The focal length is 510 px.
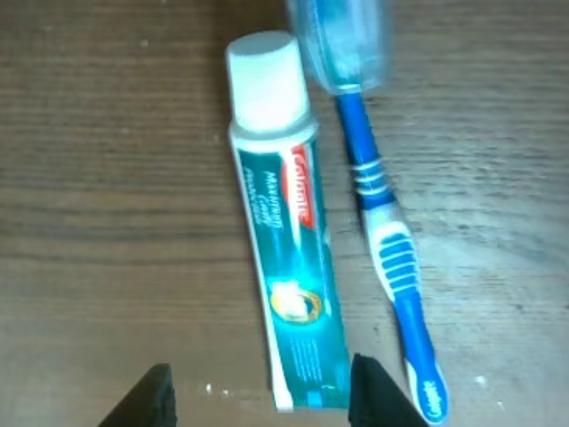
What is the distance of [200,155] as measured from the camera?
0.471 ft

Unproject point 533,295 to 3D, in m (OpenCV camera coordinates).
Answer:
(0.084, 0.028, 0.179)

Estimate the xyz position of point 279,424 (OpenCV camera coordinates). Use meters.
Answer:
(-0.002, 0.090, 0.217)

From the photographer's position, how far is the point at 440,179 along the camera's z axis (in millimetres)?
151

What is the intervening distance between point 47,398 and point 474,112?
19.4cm

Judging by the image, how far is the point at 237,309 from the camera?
0.585 feet

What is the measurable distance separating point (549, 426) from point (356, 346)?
99 mm

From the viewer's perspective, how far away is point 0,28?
121 millimetres

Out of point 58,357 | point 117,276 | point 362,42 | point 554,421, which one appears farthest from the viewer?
point 554,421

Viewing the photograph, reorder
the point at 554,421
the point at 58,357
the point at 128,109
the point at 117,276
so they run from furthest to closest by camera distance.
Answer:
the point at 554,421 > the point at 58,357 > the point at 117,276 > the point at 128,109

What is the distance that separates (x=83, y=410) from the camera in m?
0.209

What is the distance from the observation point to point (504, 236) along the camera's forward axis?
16.4 centimetres

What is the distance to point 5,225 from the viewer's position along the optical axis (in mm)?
155

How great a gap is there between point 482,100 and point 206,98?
7.3 cm

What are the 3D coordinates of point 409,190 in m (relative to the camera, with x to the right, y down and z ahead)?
(0.037, -0.007, 0.153)

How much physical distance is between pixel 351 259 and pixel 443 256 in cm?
3.0

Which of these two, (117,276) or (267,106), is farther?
(117,276)

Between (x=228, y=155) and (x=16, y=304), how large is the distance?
99 mm

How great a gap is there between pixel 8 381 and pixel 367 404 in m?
0.176

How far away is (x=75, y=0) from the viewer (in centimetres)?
11.9

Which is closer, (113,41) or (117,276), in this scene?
(113,41)

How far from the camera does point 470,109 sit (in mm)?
140

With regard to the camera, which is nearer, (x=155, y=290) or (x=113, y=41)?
(x=113, y=41)
